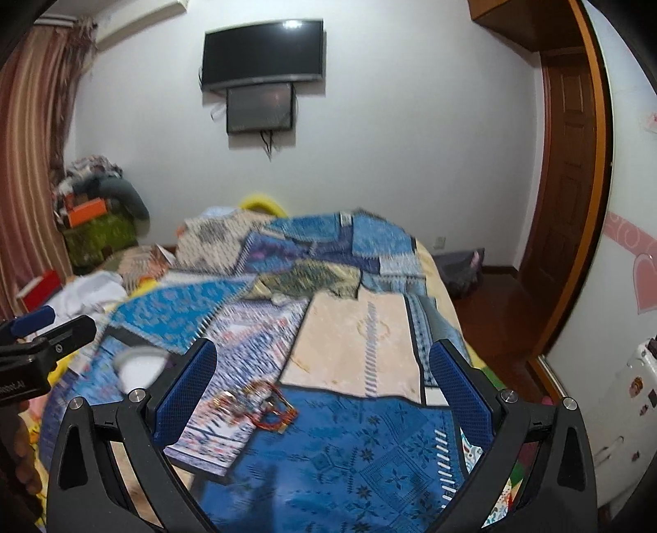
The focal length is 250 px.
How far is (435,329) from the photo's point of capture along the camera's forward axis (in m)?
0.37

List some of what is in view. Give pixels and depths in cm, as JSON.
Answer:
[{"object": "patchwork bedspread", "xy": [361, 332], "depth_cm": 37.0}, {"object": "box", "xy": [138, 367], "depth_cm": 27.2}]

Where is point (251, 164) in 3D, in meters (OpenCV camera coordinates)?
(-0.418, -0.658, 1.422)

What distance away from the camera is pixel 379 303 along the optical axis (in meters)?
0.45

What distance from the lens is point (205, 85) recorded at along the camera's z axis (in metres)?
1.09

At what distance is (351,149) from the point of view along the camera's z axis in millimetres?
1390

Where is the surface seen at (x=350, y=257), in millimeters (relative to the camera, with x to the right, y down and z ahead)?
(88, -39, 730)

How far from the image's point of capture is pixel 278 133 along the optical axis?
133.5cm

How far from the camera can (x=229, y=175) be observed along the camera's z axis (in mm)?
1446

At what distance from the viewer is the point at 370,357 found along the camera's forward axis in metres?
0.32

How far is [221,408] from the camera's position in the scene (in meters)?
0.22

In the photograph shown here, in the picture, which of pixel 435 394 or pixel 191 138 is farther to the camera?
pixel 191 138

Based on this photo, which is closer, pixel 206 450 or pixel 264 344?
pixel 206 450

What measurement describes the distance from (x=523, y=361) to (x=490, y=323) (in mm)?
356

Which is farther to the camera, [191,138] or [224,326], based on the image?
[191,138]

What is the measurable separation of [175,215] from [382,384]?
1.76 meters

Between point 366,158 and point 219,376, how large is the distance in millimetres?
1466

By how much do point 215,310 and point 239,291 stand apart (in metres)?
0.11
